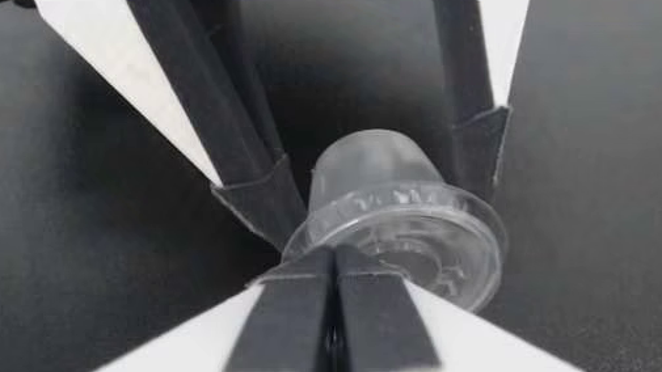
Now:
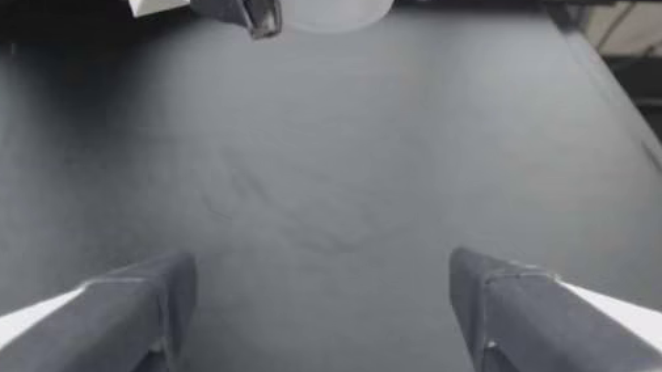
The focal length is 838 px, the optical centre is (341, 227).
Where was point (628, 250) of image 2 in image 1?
out of view
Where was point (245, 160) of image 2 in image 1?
out of view
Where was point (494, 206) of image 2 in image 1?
out of view
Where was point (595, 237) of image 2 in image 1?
out of view
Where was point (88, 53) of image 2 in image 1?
out of view
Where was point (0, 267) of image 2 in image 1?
out of view
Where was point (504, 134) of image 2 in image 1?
out of view
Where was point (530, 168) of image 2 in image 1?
out of view
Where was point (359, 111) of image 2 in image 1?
out of view
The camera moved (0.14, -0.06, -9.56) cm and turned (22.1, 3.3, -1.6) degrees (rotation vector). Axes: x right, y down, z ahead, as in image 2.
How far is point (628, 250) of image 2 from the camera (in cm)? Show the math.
In image 1: out of view, so can't triangulate
Depth: about 36.4 cm
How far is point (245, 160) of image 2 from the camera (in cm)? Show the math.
In image 1: out of view, so can't triangulate
Depth: about 37.7 cm
